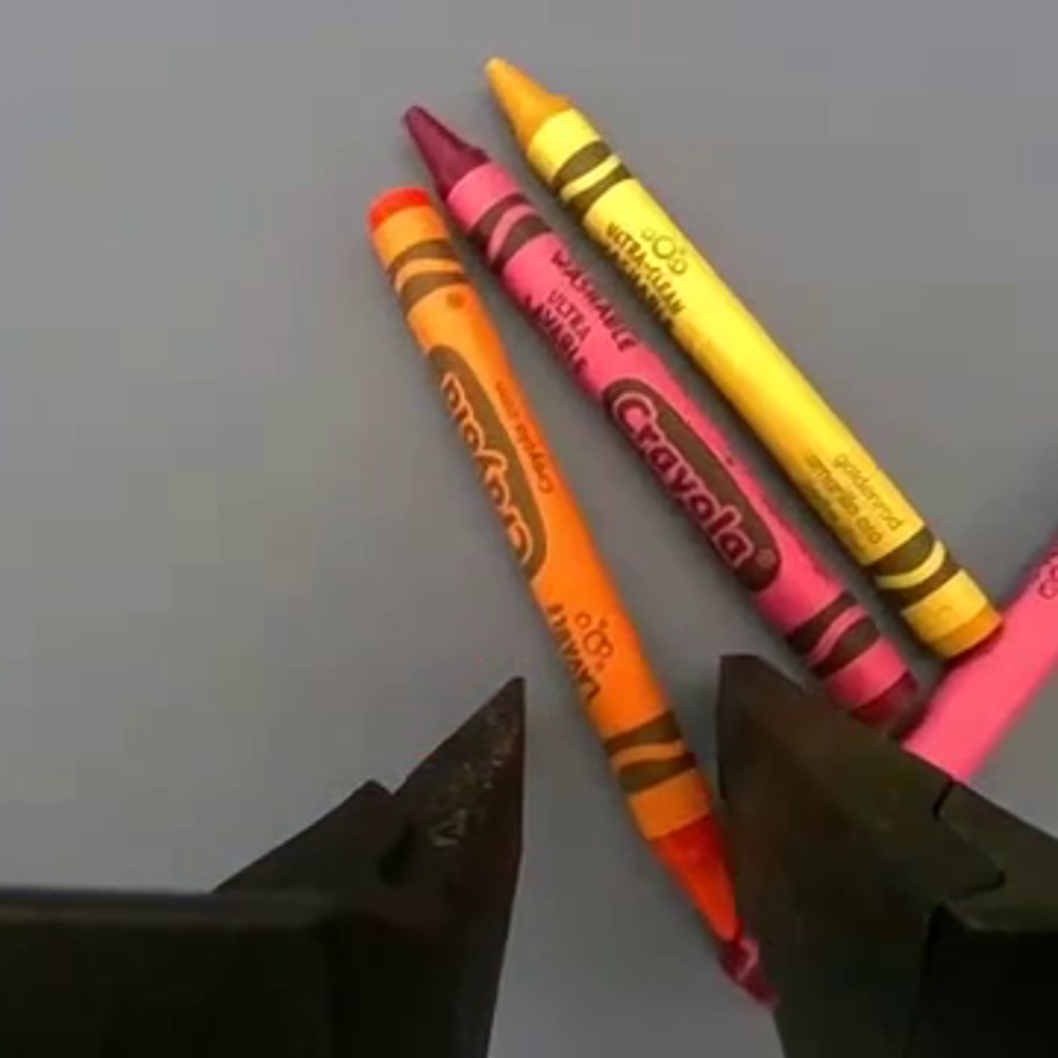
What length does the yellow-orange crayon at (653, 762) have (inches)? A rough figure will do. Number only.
4
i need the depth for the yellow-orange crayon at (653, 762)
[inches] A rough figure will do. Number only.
4
